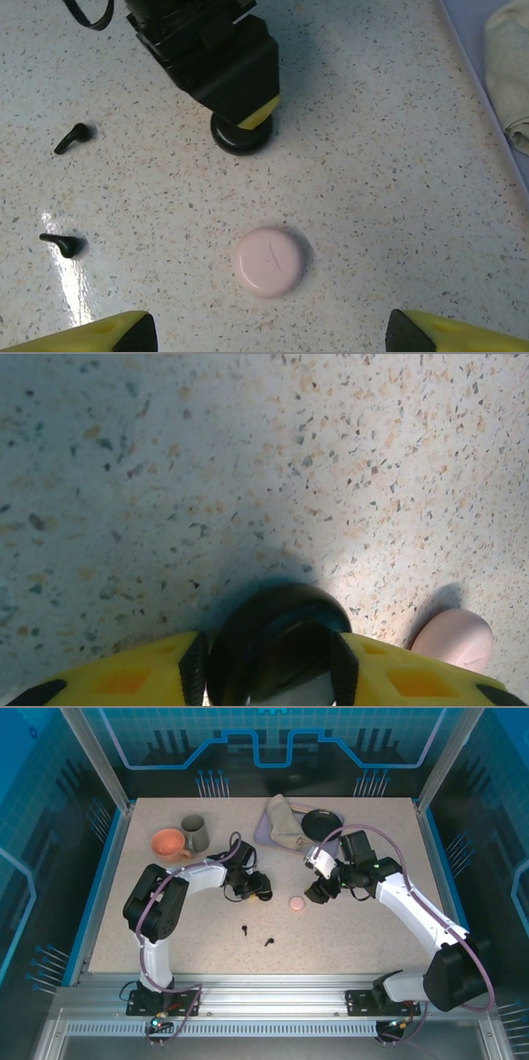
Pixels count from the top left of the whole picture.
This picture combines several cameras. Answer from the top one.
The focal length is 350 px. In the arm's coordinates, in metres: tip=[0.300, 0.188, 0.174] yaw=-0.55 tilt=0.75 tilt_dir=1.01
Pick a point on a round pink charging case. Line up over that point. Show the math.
Round pink charging case: at (268, 261)
Where the gripper would land: (268, 312)
Offset right in the image ≈ 0.001 m
Offset up in the image ≈ 0.033 m
Image right, in the arm's axes = (cos(yaw), sin(yaw)) = (cos(-0.55), sin(-0.55)) = (0.853, -0.523)
Image up, in the arm's axes = (-sin(yaw), cos(yaw)) = (0.523, 0.853)
Move = offset right × image right + offset up × image up = 0.001 × (0.853, -0.523) + 0.033 × (0.523, 0.853) = (0.018, 0.028) m
New position = tip + move = (0.300, 0.188) + (0.018, 0.028) = (0.318, 0.216) m
Distance to move = √(0.018² + 0.028²) = 0.033 m
Lined up before moving (within 0.02 m)? 0.033 ≥ 0.02, so no
